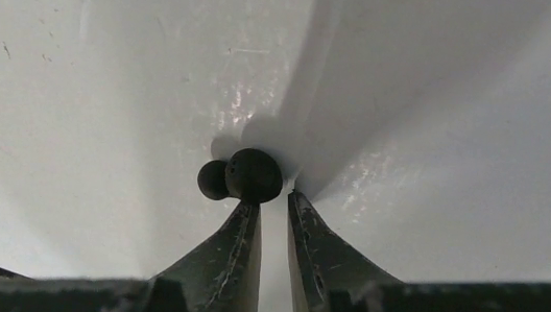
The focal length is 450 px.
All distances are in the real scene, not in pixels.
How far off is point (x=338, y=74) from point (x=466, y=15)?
around 3 centimeters
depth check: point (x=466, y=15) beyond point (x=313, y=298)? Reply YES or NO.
YES
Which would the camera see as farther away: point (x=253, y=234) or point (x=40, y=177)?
point (x=40, y=177)
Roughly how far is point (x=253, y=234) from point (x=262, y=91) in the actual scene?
around 4 centimeters
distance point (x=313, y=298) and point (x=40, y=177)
around 17 centimeters
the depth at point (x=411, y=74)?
around 10 centimeters
